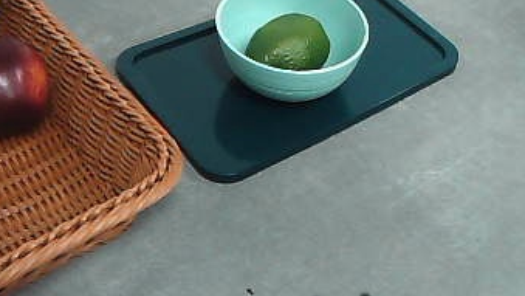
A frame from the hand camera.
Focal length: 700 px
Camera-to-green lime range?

I'd say 561 millimeters.

